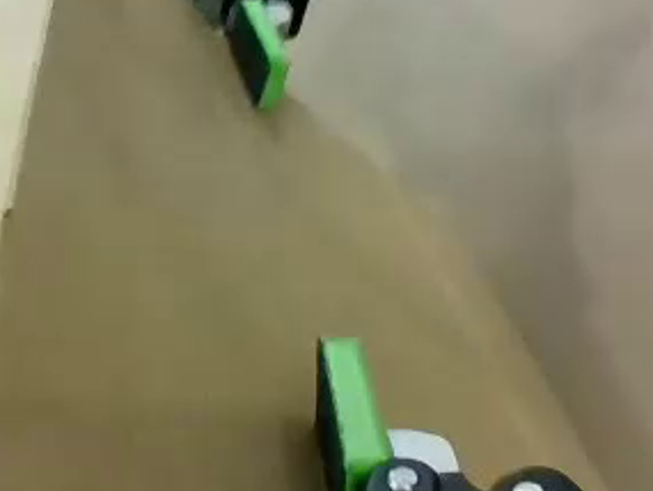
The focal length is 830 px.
**Question:** Please tell me the depth of the surface at x=214, y=322 as seen from the camera. Measure in mm. No need to be exact. Return JSON.
**Answer:** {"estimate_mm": 165}

**Question:** Is it more than 560 millimeters from the camera to the surface at x=647, y=246? Return JSON.
**Answer:** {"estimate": false}

**Question:** What's the distance from my viewpoint to the surface at x=415, y=19 in mm? No need to be exact. Return JSON.
**Answer:** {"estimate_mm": 571}

**Question:** Depth estimate for the surface at x=649, y=237, please. Measure in mm. No need to be exact. Return JSON.
**Answer:** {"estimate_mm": 354}

**Question:** Estimate depth: the surface at x=518, y=315. Measure in mm. No need to be exact. Return JSON.
**Answer:** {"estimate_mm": 381}

**Question:** What's the depth of the surface at x=250, y=3 in this frame in mm? No need to be exact. Return JSON.
**Answer:** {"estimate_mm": 298}

